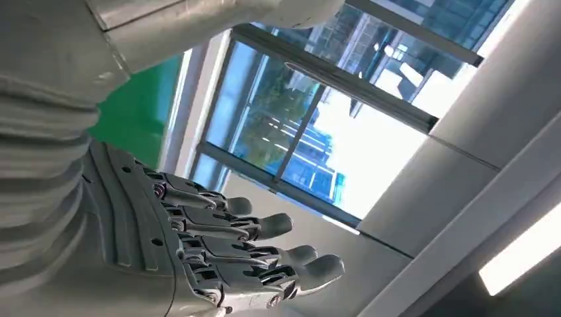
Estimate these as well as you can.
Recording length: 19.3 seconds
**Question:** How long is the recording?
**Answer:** The recording is 19.3 seconds long.

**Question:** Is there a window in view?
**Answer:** Yes, there is.

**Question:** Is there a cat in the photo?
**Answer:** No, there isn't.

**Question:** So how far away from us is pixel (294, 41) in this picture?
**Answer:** 2.87 m

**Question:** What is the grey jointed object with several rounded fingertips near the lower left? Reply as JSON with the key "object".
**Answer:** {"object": "robot hand"}

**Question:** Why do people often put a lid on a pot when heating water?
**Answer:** A lid keeps the heat in, so the water boils sooner.

